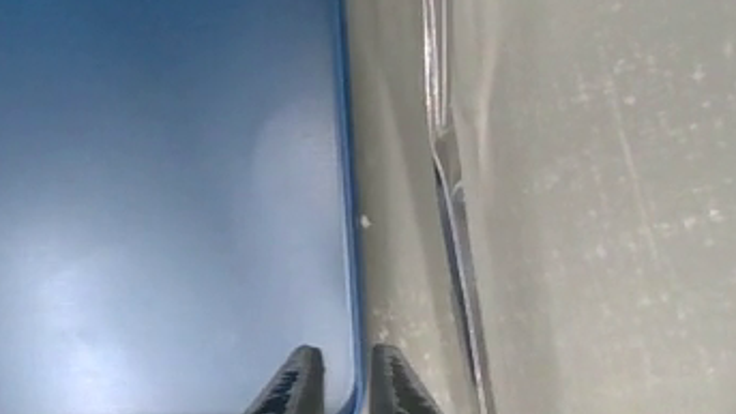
Give me the range from the camera to the blue lid seen at 16,200. Give it in inches. Roughly is fine. approximately 8 in
How far is the blue lid seen at 16,200 laterally from where the fingertips are, in inches? Roughly is fine. 3 in left
